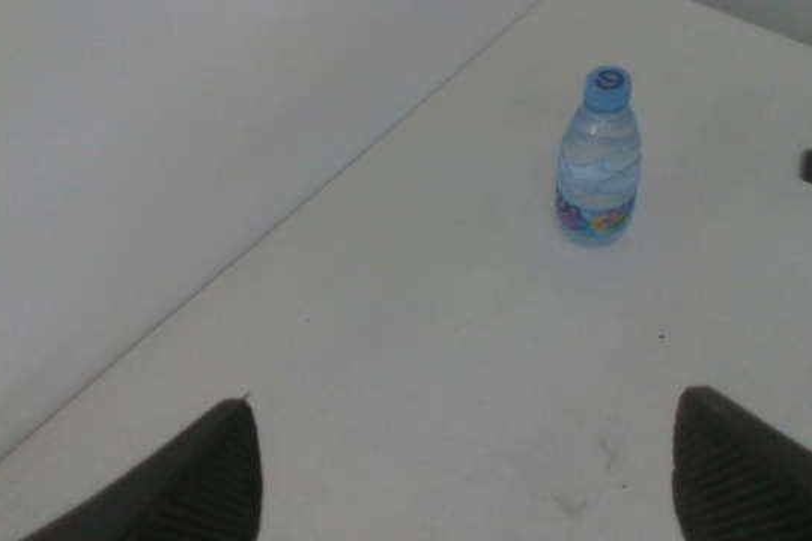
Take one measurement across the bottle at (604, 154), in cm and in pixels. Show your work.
Physical size ~ 5.8 cm
Edges: (560, 152), (639, 157)
Size in pixels = sqrt((639 - 560)**2 + (157 - 152)**2) = 79 px
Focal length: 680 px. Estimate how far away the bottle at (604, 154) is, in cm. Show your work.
Distance from the camera = focal length * physical size / size in pixels = 680 * 5.8 / 79 = 49.9 cm
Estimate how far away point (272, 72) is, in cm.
56.7
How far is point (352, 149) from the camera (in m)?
0.69
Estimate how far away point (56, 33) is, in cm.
42.5
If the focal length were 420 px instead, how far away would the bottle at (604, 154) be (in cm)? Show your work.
Distance from the camera = focal length * physical size / size in pixels = 420 * 5.8 / 79 = 30.8 cm
